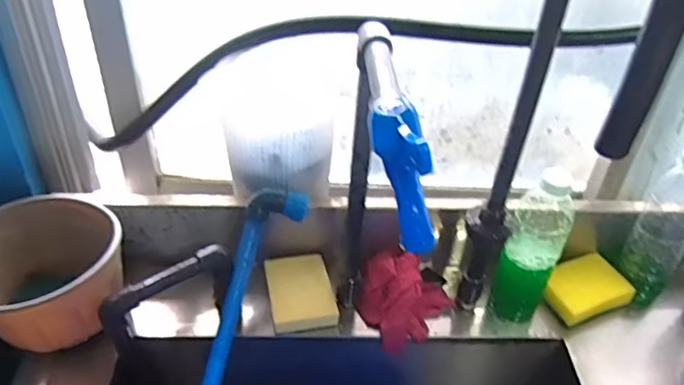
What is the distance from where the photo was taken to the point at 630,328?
731mm

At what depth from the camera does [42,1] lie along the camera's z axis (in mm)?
651

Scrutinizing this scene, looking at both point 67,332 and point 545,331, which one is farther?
point 545,331

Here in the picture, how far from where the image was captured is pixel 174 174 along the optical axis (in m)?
0.833

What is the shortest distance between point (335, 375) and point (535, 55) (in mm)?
429

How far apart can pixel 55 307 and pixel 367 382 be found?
1.180 ft

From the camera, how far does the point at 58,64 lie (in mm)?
699

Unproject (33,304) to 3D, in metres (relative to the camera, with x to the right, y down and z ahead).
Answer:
(-0.309, 0.112, 0.575)

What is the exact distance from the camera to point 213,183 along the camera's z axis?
84.5cm

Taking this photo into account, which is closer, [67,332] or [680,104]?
[67,332]

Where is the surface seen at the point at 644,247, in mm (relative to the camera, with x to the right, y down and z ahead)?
(370, 67, 702)

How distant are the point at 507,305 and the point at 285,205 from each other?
29.8cm

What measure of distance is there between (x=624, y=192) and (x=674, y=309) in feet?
0.564

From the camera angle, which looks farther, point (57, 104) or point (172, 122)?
point (172, 122)

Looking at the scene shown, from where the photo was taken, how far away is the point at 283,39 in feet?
2.213

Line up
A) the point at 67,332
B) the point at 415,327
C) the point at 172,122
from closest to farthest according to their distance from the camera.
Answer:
the point at 67,332 → the point at 415,327 → the point at 172,122

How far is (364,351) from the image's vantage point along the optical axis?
69.1 cm

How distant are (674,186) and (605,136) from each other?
0.400m

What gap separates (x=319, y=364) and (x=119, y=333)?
0.758 feet

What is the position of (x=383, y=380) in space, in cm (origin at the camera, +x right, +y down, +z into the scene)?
(5.0, 22.7, 69.1)

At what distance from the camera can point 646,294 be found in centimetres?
72.4

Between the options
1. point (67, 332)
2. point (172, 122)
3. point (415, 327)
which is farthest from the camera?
point (172, 122)

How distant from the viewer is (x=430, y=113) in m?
0.776
